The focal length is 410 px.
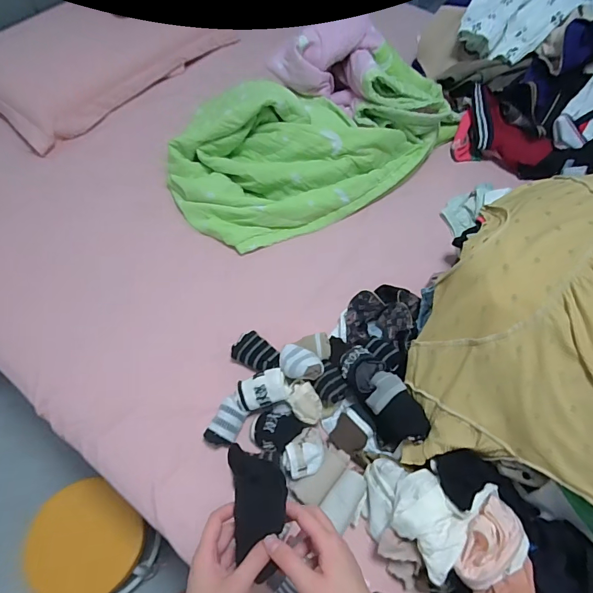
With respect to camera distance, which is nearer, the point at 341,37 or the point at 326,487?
the point at 326,487

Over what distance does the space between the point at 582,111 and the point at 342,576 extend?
1.165 meters

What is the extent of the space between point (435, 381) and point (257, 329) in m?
0.359

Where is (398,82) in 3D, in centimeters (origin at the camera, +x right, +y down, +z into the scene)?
(23.8, -50.0, 96.2)

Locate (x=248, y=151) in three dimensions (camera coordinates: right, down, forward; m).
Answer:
(-0.123, -0.372, 1.055)

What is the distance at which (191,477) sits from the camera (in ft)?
2.407

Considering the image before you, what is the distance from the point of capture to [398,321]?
32.69 inches

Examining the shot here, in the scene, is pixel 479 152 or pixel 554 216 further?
pixel 479 152

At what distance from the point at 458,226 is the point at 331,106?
1.409 feet

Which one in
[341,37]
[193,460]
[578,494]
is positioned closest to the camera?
[578,494]

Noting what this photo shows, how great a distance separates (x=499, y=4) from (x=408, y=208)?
63.9 cm

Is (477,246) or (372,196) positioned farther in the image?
(372,196)

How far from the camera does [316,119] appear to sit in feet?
3.284

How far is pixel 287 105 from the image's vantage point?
0.955 m

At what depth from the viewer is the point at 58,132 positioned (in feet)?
3.517

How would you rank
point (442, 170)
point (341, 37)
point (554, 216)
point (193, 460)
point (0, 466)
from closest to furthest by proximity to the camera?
point (554, 216) < point (193, 460) < point (341, 37) < point (442, 170) < point (0, 466)

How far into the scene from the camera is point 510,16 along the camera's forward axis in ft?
3.606

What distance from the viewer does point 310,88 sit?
1.005m

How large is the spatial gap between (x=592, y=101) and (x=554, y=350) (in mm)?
811

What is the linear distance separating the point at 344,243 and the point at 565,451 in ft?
1.886

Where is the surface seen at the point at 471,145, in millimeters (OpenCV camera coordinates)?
(483, -417, 1131)

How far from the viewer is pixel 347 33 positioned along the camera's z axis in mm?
972

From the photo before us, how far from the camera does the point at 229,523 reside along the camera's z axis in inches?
16.33
